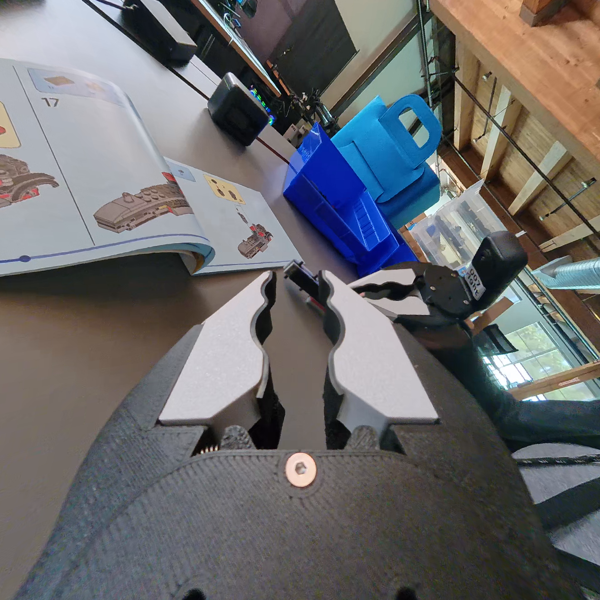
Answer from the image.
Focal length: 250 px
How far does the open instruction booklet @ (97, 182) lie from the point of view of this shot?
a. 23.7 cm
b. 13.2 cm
b

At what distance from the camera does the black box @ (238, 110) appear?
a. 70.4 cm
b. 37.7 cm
b

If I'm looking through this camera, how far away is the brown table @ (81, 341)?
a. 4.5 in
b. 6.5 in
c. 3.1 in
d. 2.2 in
a

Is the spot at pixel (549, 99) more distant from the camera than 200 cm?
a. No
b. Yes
b

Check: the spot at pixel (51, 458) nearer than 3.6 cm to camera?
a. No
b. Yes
a

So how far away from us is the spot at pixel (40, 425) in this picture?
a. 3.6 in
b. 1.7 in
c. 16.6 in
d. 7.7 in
a

